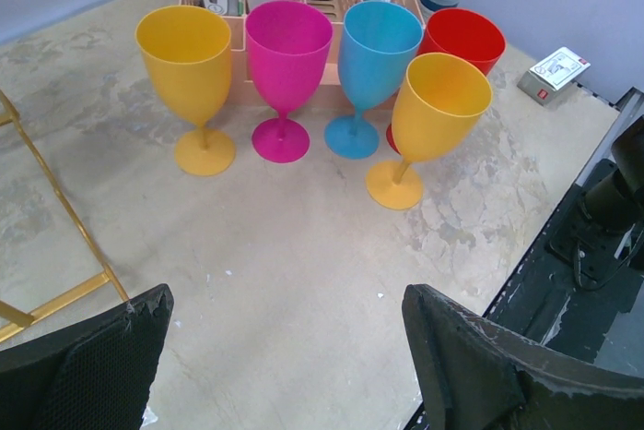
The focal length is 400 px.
Input: From the camera's perspective, if the gripper moves sideways to knock the yellow goblet at [444, 96] aside, is the gripper side farthest from the yellow goblet at [444, 96] its right or left?
Output: left
Input: If the yellow goblet at [444, 96] is going to bump into the pink goblet at [286, 28] by moving sideways, it has to move which way in the picture, left or right?
Output: left
